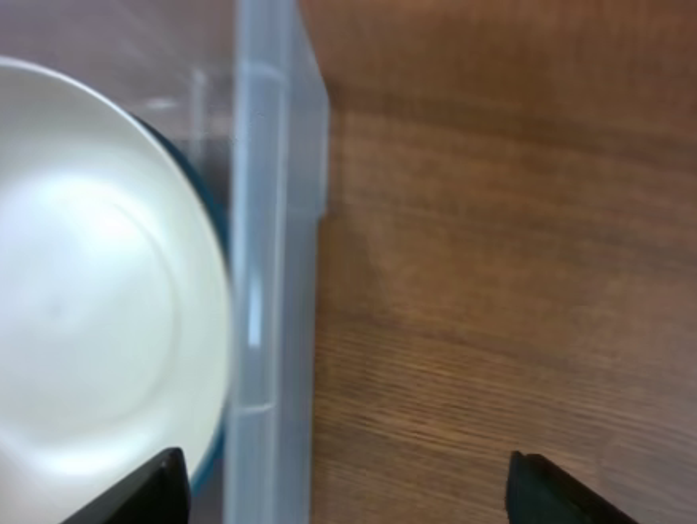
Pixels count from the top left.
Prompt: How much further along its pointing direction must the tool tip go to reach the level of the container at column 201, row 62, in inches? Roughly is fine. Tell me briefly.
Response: Estimated 9 inches.

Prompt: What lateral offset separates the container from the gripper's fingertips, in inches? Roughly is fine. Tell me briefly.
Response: 3 inches to the left, more or less.

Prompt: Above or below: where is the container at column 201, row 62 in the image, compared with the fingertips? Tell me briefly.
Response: The container at column 201, row 62 appears above the fingertips in the image.

